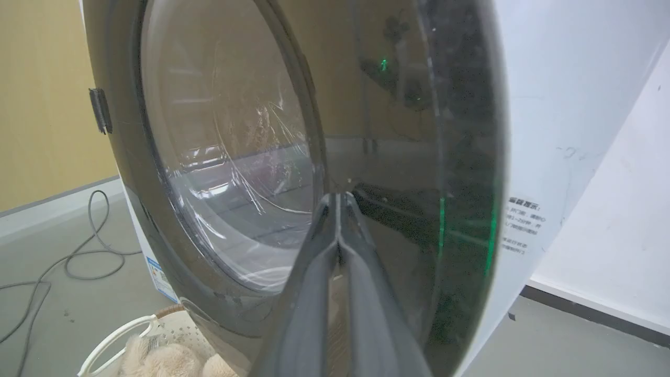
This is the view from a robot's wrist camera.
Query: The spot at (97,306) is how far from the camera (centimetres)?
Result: ~57.7 centimetres
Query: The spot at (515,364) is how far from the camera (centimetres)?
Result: ~57.5 centimetres
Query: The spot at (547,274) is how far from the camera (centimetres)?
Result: ~70.2 centimetres
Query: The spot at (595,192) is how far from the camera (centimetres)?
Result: ~58.1 centimetres
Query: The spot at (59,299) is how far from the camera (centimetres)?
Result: ~57.6 centimetres
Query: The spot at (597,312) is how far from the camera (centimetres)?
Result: ~68.5 centimetres
